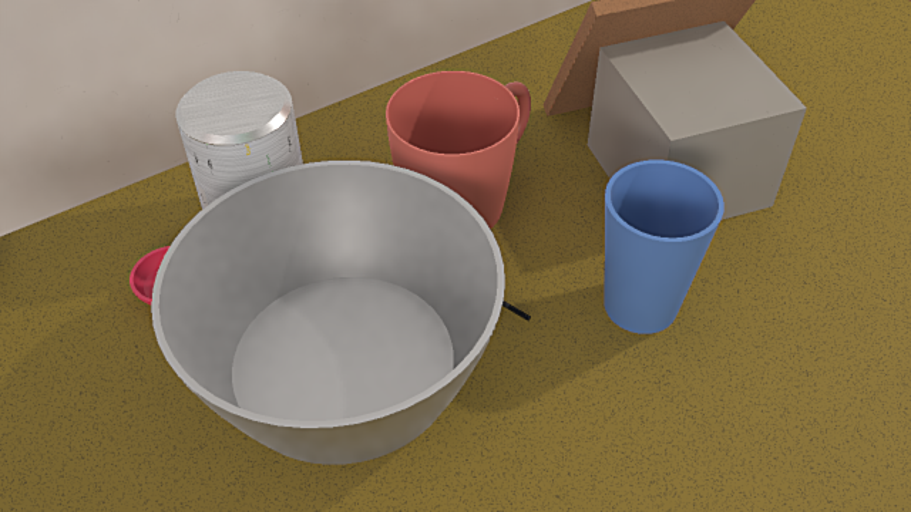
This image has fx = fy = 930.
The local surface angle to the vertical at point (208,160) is 0°.
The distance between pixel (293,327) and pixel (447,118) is 0.19 m.
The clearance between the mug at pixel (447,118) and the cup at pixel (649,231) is 0.08 m.
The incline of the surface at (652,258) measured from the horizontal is 84°.
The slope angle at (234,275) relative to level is 71°.
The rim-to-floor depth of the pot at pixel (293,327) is 0.08 m.
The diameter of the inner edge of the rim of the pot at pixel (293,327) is 0.19 m.
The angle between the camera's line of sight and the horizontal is 48°.
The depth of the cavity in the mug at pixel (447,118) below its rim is 0.09 m.
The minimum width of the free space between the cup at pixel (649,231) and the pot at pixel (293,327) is 0.07 m.
